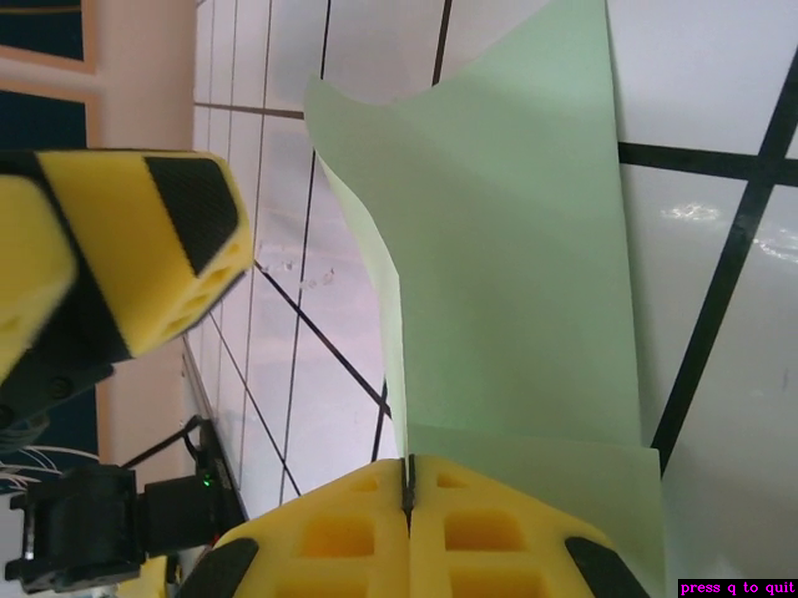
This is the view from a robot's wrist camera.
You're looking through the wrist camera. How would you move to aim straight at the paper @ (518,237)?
Right by 2.5 cm, up by 3.5 cm
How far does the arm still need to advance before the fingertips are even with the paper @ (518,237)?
4.1 cm
